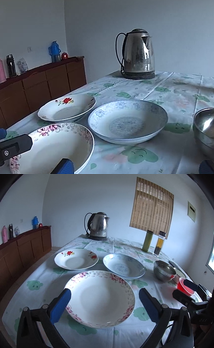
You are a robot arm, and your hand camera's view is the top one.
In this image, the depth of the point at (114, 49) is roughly 2.28 meters.
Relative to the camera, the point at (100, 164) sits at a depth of 0.23 meters.
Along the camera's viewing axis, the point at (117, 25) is 2.12 meters out.
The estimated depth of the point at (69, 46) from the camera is 2.82 meters.
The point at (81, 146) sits 0.27 meters from the camera.
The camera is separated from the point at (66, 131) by 0.32 meters.
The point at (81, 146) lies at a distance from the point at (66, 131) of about 0.07 meters.
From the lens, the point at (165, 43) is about 1.80 meters away.
